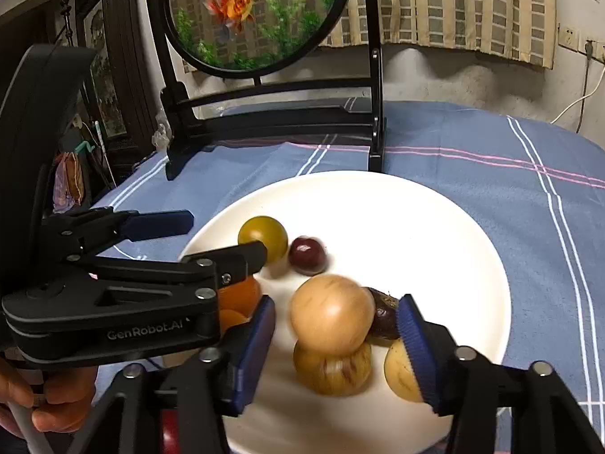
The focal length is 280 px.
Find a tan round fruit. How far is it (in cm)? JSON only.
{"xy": [330, 309], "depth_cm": 12.7}
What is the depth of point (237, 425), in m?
0.122
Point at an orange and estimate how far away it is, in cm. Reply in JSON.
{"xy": [241, 297], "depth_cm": 17.9}
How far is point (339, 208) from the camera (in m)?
0.263
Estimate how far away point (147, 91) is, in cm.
108.1
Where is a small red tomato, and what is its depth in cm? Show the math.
Position in the image: (308, 256)
Edge pixels: (288, 255), (326, 255)
Size in pixels = 326 - 288 = 38 px
Real size ≈ 3.0 cm
Distance from the camera = focal length * real size / size in pixels = 280 * 3.0 / 38 = 22.1 cm
